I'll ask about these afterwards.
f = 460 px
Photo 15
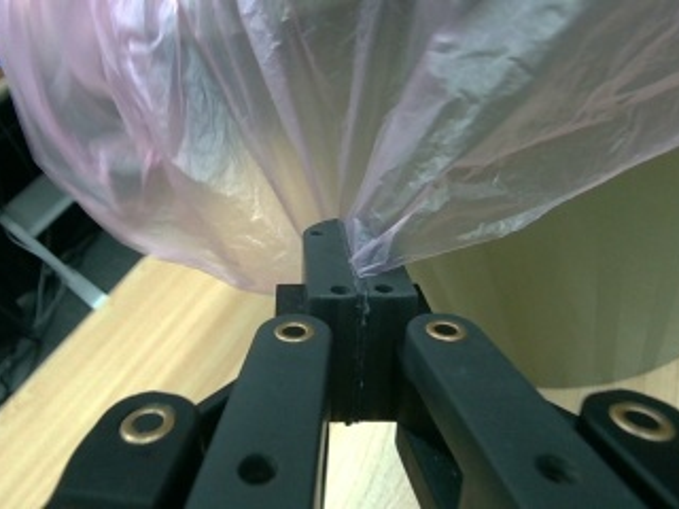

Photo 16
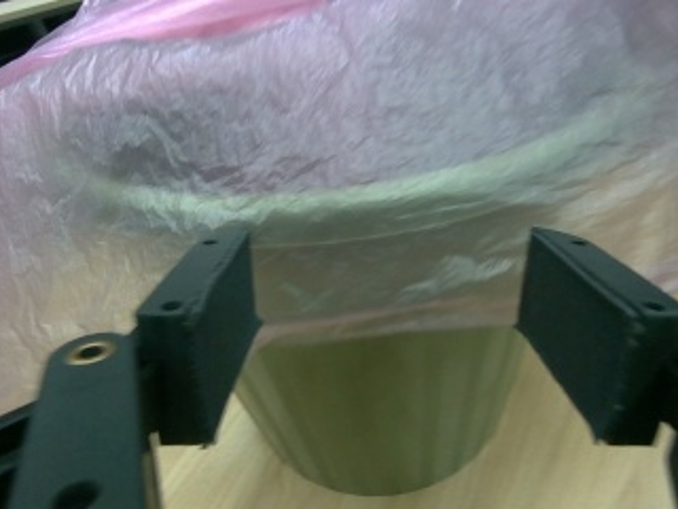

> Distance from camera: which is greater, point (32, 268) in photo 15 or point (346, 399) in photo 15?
point (32, 268) in photo 15
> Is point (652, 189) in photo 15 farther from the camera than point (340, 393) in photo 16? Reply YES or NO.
NO
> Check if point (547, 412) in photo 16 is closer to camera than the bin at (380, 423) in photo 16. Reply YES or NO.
NO
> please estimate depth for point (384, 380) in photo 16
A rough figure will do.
0.18 meters
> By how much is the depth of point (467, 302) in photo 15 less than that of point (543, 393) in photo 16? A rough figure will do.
0.10 meters
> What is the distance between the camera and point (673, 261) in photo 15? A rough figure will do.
0.16 meters
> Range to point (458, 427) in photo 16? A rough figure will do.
0.22 meters
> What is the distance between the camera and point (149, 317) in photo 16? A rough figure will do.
0.07 meters
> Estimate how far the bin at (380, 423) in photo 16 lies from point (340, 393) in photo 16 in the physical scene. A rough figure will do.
0.03 meters
